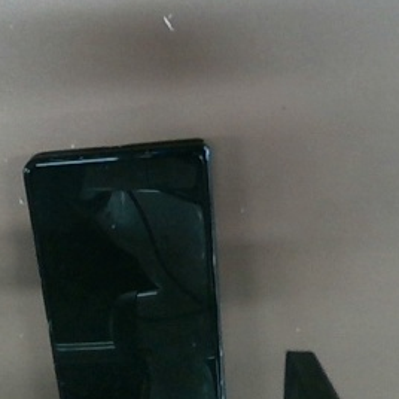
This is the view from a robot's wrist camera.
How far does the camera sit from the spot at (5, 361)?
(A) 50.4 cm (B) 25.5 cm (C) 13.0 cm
B
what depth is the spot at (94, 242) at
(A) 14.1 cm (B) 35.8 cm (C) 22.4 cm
C
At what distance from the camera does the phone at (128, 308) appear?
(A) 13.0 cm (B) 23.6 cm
B
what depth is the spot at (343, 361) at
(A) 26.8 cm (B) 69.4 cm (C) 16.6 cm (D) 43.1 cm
A
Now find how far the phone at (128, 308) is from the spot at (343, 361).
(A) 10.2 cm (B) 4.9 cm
A
